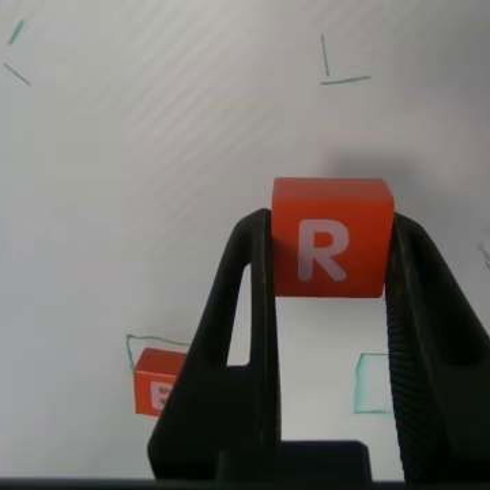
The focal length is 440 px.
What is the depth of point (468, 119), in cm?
14.9
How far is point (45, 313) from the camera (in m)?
0.202
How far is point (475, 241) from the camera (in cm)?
17.1
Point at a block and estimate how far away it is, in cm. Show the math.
Pixel: (332, 213)
Edges: (332, 178), (332, 296)
Size in the image = 296 - 178 = 118 px
Real size: about 3.0 cm
Distance from the camera = focal length * real size / size in the image = 440 * 3.0 / 118 = 11.2 cm
